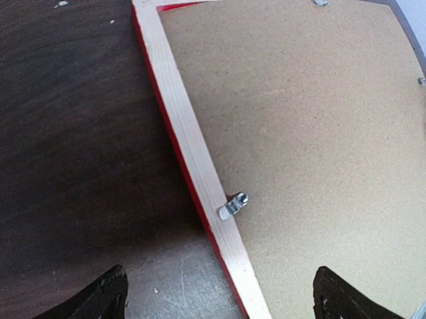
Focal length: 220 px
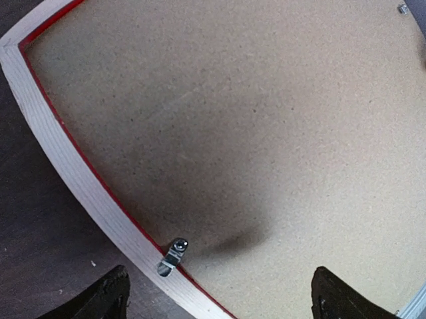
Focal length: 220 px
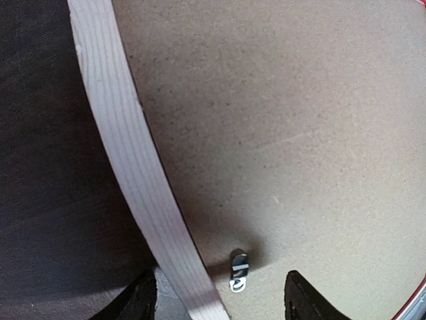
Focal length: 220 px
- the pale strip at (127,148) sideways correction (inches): left: 1.4
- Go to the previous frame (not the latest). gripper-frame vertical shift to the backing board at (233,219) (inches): up: 0.4
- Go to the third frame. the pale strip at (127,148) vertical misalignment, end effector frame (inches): up: 2.4
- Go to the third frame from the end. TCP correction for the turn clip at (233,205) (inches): right: 0.3; up: 0.3
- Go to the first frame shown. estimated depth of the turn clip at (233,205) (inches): 5.4
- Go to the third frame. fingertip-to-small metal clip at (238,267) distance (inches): 0.9
